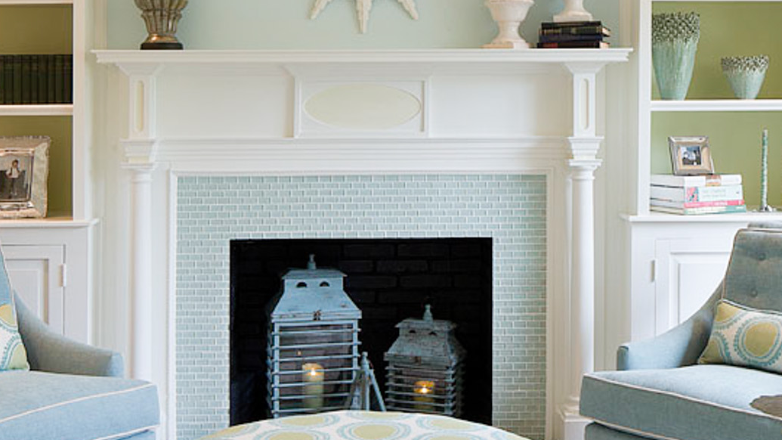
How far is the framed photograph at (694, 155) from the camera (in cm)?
462.5
